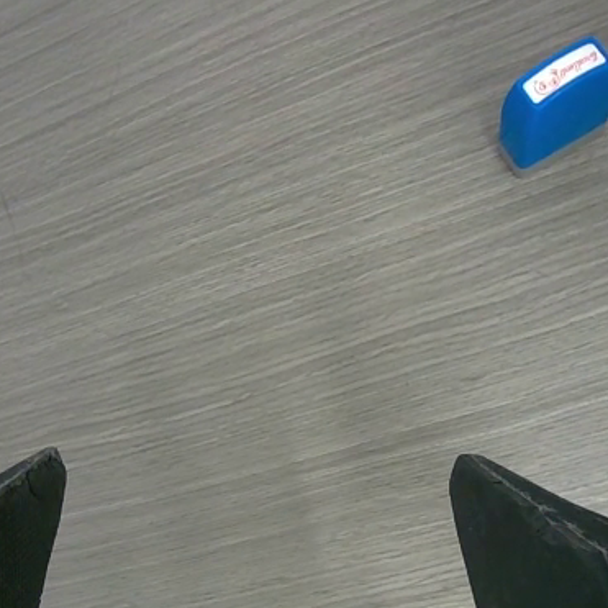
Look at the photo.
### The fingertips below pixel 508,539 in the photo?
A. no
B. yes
A.

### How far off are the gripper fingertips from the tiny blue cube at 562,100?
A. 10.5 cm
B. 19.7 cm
B.

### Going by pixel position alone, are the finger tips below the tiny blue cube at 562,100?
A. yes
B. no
A.

